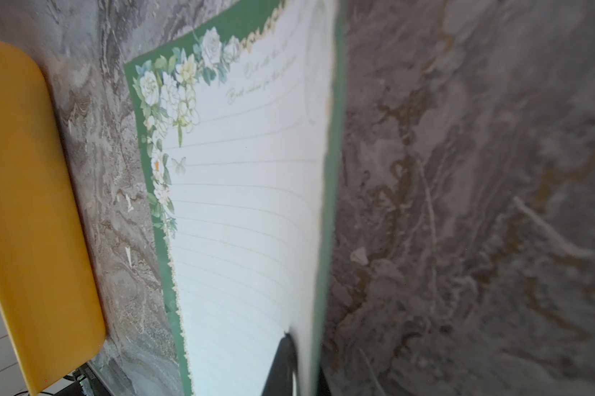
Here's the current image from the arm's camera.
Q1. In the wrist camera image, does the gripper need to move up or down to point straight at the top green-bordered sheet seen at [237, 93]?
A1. Up, in the image.

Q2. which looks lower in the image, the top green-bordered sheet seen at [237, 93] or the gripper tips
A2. The gripper tips are lower in the image.

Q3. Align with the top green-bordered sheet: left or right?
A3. Looks like left.

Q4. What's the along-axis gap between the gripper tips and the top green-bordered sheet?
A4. 4.5 centimeters forward.

